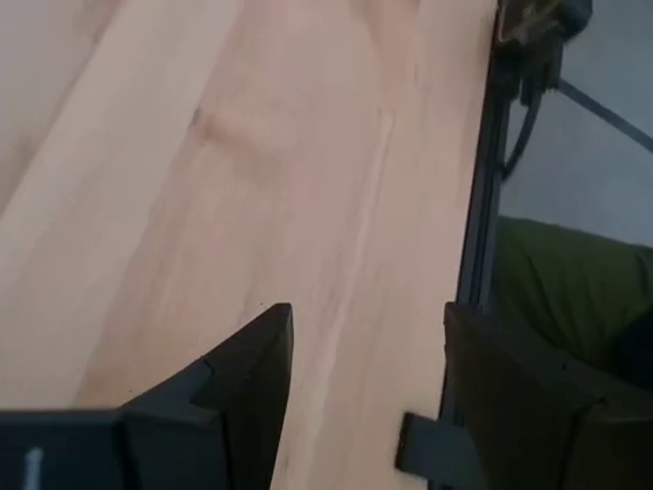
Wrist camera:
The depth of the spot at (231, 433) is 6cm.
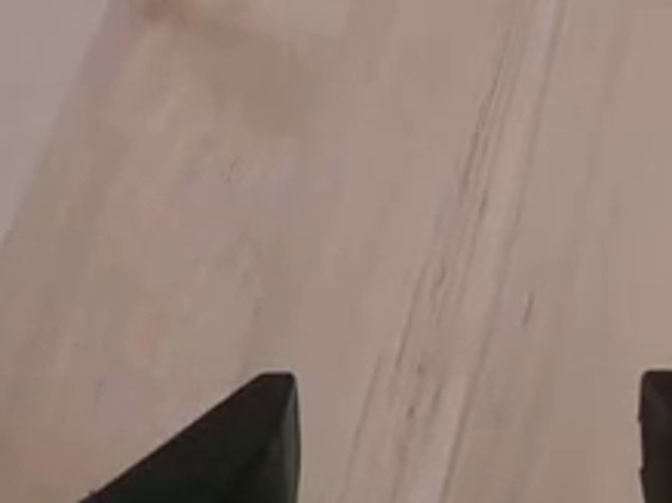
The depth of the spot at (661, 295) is 23cm.
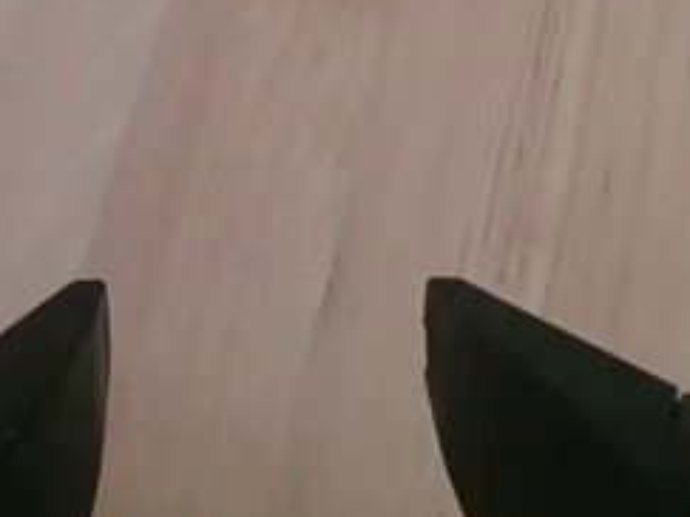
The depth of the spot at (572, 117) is 21cm.
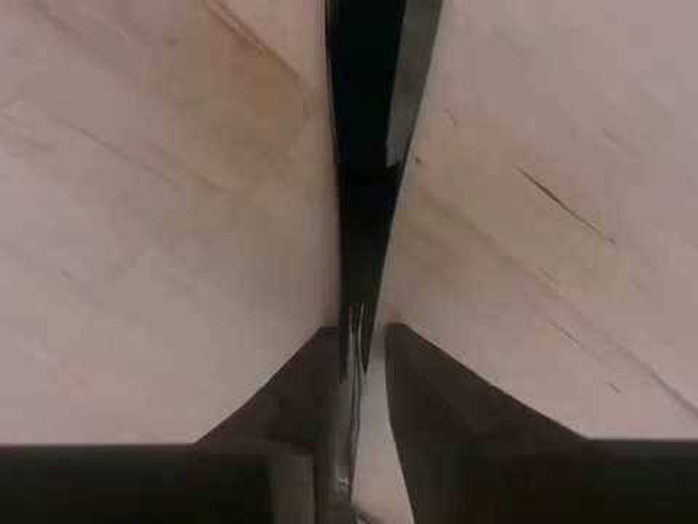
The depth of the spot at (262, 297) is 9cm.
